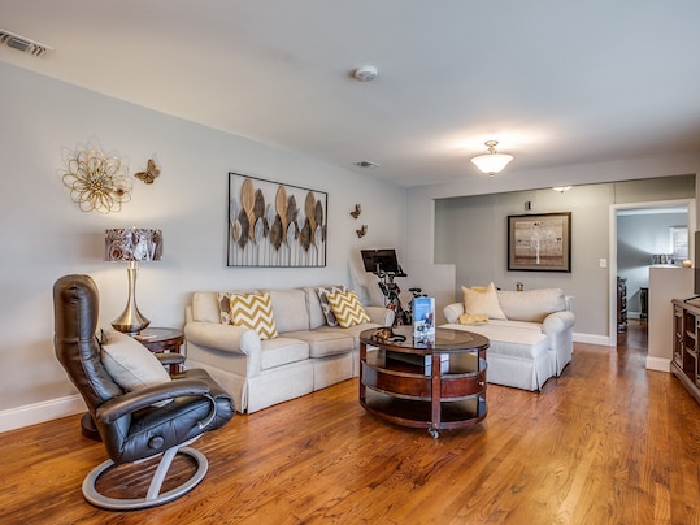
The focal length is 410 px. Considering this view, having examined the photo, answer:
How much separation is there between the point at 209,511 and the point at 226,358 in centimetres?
145

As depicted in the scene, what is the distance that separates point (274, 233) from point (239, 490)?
280 cm

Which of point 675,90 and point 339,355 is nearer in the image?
point 675,90

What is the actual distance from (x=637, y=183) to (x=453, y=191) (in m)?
2.37

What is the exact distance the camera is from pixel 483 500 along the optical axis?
77.1 inches

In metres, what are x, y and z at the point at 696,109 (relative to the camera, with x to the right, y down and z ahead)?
(2.71, -1.19, 3.25)

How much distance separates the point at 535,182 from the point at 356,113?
310 cm

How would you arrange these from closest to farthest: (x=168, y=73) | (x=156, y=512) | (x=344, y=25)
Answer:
(x=156, y=512), (x=344, y=25), (x=168, y=73)

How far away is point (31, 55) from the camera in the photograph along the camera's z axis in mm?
2501

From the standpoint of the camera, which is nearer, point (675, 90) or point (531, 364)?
point (675, 90)

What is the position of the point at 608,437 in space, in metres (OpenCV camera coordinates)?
(1.69, 1.14, 2.70)

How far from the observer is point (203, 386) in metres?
1.89

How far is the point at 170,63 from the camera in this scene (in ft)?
8.39

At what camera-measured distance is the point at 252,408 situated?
3.04 metres

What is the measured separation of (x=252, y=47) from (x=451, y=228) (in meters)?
5.27

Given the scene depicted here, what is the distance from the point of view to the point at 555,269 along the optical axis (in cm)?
613

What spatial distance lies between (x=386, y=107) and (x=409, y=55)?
31.4 inches

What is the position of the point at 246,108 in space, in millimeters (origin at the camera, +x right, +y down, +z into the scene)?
(-852, -1257, 3316)

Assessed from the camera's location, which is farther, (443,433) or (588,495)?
(443,433)

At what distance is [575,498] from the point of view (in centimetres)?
199

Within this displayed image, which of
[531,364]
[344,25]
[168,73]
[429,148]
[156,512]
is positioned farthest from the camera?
[429,148]

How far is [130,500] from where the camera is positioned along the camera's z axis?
1.85m

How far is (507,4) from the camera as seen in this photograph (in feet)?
6.41
